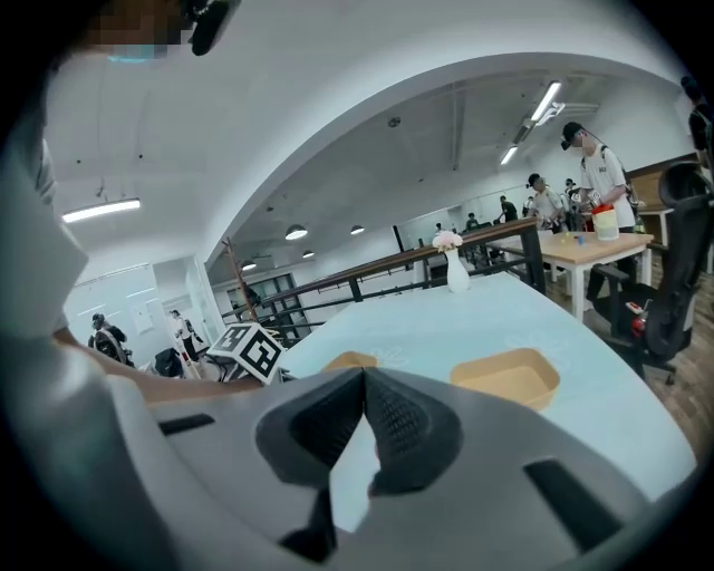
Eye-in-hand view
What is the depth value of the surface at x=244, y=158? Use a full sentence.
The surface at x=244, y=158 sits 1.515 m from the camera.
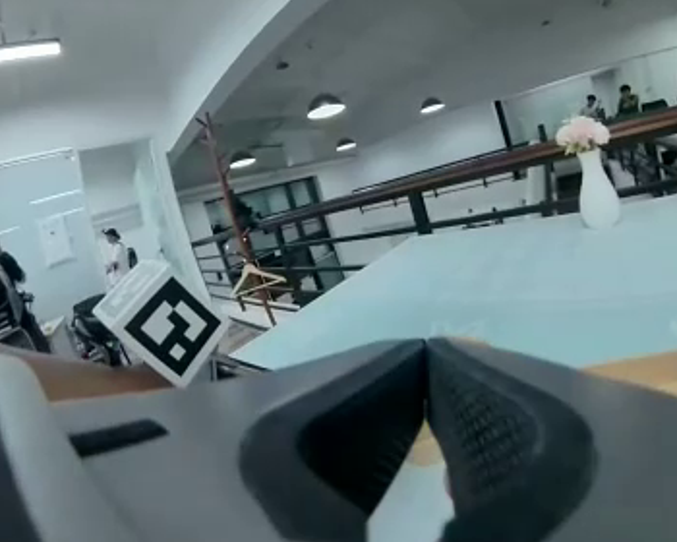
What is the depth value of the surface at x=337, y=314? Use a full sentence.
The surface at x=337, y=314 sits 0.711 m from the camera.
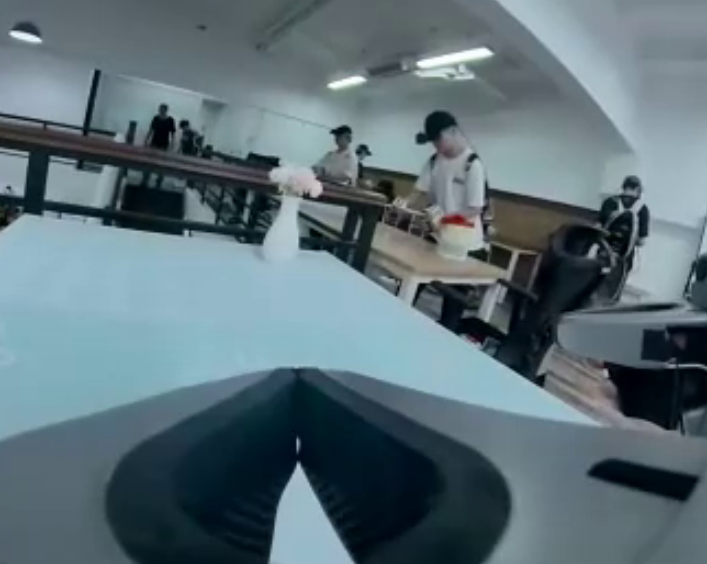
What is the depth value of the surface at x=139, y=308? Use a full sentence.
The surface at x=139, y=308 sits 0.481 m from the camera.
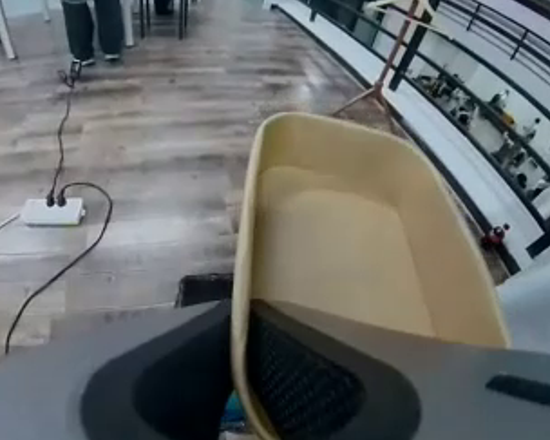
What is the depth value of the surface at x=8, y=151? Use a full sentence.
The surface at x=8, y=151 sits 0.820 m from the camera.
